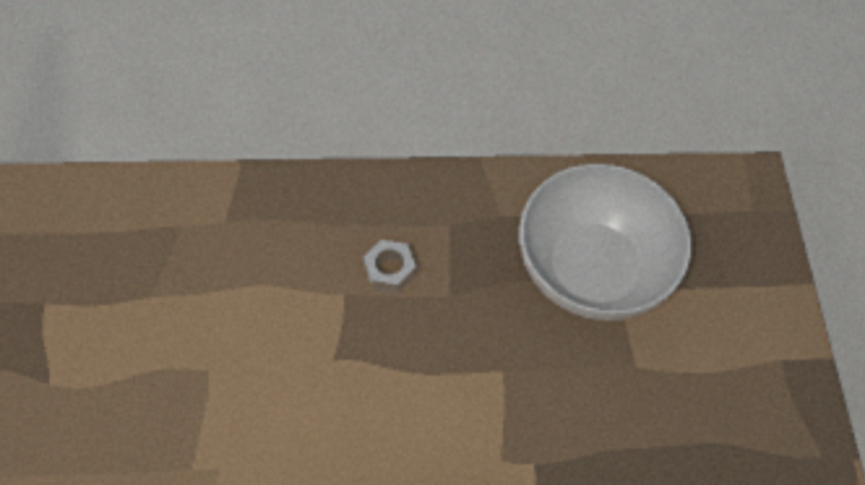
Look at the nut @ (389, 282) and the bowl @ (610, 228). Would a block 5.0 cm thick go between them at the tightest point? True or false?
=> true
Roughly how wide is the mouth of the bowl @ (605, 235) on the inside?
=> about 11.1 cm
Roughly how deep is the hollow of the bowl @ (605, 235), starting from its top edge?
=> about 3.9 cm
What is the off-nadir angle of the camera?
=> about 28 deg
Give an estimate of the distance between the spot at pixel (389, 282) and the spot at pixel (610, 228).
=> about 16.9 cm
